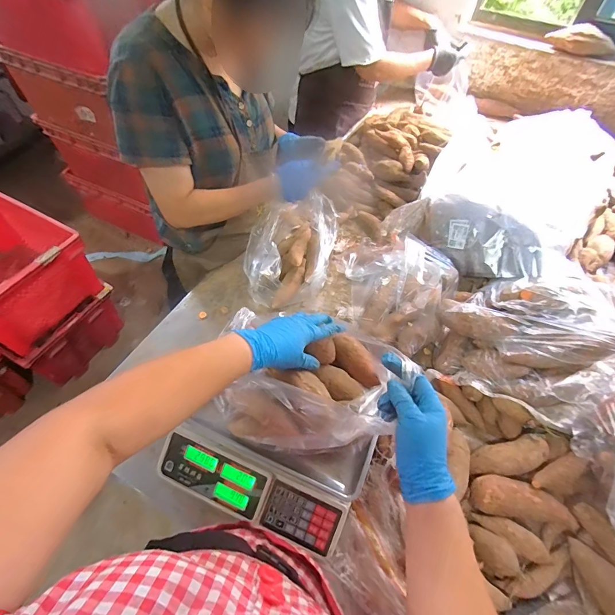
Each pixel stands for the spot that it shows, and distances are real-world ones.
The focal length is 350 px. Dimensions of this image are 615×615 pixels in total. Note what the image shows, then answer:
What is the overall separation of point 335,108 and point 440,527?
132.0 centimetres

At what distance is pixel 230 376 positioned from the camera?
45.2 centimetres

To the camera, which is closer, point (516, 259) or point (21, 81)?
point (516, 259)

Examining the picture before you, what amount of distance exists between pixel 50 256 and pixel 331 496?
3.987 feet

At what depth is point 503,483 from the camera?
0.61 m

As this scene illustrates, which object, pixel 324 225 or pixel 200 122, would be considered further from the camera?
pixel 324 225

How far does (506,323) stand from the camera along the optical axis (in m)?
0.72

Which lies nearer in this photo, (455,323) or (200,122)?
(200,122)

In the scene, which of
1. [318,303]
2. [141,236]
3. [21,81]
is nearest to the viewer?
[318,303]

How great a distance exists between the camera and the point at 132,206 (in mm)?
1995

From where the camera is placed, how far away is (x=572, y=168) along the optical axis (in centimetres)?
99.0

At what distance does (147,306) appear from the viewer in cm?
194.0

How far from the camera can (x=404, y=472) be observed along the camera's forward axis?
0.39m

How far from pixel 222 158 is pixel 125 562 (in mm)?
696

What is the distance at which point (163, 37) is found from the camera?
2.045 feet

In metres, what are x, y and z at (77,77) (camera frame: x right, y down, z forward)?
(-0.920, -0.920, 1.404)

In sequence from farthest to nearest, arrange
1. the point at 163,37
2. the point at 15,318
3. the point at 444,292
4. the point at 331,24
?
the point at 15,318
the point at 331,24
the point at 444,292
the point at 163,37

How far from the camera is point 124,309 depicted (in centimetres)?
188.9

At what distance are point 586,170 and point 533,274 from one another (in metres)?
0.44

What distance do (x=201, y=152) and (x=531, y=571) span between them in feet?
3.15

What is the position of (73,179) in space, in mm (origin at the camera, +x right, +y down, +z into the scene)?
(-1332, -726, 1998)

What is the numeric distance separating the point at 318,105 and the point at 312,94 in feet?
0.13

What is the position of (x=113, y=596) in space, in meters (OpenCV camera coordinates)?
(-0.122, 0.182, 0.222)
